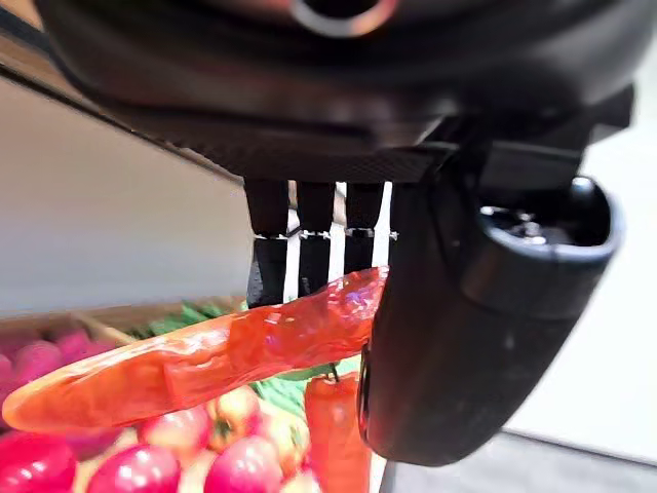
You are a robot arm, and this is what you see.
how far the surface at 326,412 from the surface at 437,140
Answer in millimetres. About 150 millimetres.
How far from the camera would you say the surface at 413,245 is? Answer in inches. Close to 2.5 inches.
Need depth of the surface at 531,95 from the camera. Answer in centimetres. Depth: 4.7 centimetres.
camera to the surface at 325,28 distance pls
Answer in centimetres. About 4.3 centimetres.
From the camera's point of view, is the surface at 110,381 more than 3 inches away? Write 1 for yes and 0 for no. 1
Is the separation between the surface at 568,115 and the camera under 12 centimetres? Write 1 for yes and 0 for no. 1
